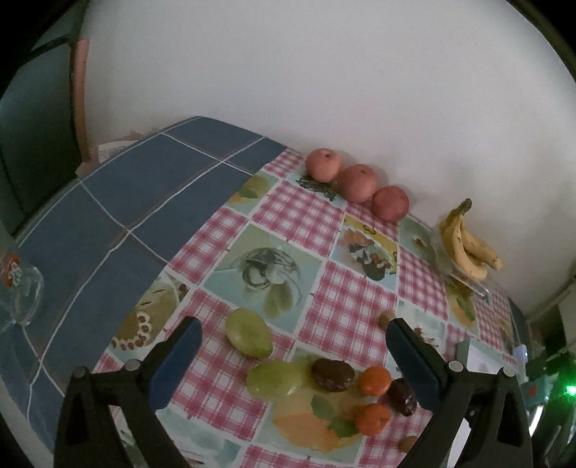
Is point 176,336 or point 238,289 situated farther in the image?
point 238,289

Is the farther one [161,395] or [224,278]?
[224,278]

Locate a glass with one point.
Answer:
(22, 288)

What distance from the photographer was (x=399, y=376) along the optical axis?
233mm

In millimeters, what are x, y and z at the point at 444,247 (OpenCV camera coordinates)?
(289, -10, 348)

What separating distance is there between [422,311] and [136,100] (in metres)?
1.010

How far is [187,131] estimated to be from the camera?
1.374ft

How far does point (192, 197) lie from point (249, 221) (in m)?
0.099

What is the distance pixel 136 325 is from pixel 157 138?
1.334ft

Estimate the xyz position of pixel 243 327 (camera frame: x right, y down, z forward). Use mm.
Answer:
(-43, 68, 190)

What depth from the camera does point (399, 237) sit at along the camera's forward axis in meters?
0.408

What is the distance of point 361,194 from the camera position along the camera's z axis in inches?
15.65

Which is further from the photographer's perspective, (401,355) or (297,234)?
(297,234)

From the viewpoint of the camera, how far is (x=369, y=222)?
401mm

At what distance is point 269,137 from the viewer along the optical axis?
1.604 ft

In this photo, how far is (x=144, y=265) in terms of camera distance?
22.2cm

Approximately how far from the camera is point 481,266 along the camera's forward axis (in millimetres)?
342

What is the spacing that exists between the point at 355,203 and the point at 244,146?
26.6 cm
